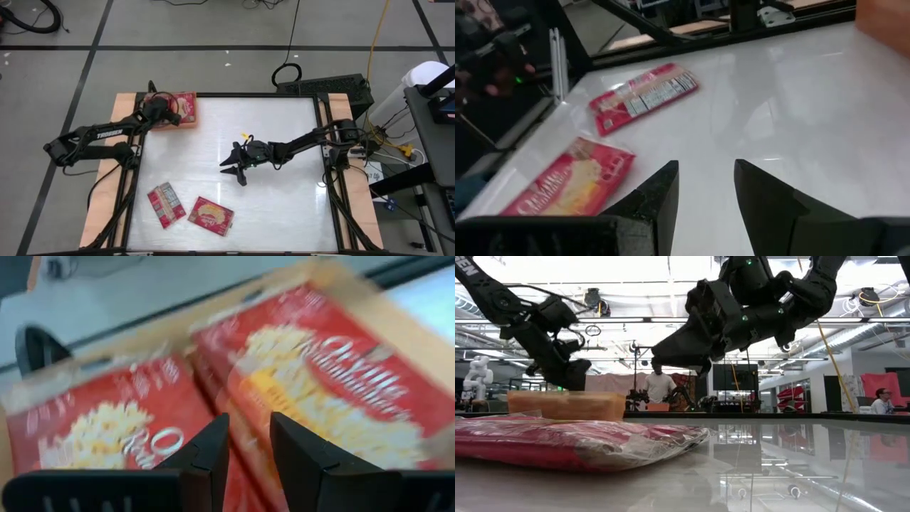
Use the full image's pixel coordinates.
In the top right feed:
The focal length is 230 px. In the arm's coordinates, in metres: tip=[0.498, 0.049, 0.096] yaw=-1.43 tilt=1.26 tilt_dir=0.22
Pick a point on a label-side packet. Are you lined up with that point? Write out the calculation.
Label-side packet: at (644, 96)
Spot straight below the gripper: (732, 255)
Error right in the picture ≈ -0.091 m
Error up in the picture ≈ 0.224 m
Picture right, in the arm's axes = (cos(yaw), sin(yaw)) = (cos(-1.43), sin(-1.43)) = (0.140, -0.990)
Picture up, in the arm's axes = (-sin(yaw), cos(yaw)) = (0.990, 0.140)
Move = error right × picture right + error up × picture up = -0.091 × (0.140, -0.990) + 0.224 × (0.990, 0.140) = (0.209, 0.121) m
New position = tip + move = (0.498, 0.049) + (0.209, 0.121) = (0.707, 0.170) m
Distance to move = √(0.209² + 0.121²) = 0.241 m
Lined up (within 0.02 m)? 0.241 ≥ 0.02, so no
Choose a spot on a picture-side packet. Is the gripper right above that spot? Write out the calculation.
Picture-side packet: at (572, 180)
Spot straight below the gripper: (732, 255)
Error right in the picture ≈ -0.156 m
Error up in the picture ≈ 0.082 m
Picture right, in the arm's axes = (cos(yaw), sin(yaw)) = (cos(-1.43), sin(-1.43)) = (0.140, -0.990)
Picture up, in the arm's axes = (-sin(yaw), cos(yaw)) = (0.990, 0.140)
Move = error right × picture right + error up × picture up = -0.156 × (0.140, -0.990) + 0.082 × (0.990, 0.140) = (0.059, 0.166) m
New position = tip + move = (0.498, 0.049) + (0.059, 0.166) = (0.557, 0.215) m
Distance to move = √(0.059² + 0.166²) = 0.176 m
Lined up (within 0.02 m)? 0.176 ≥ 0.02, so no
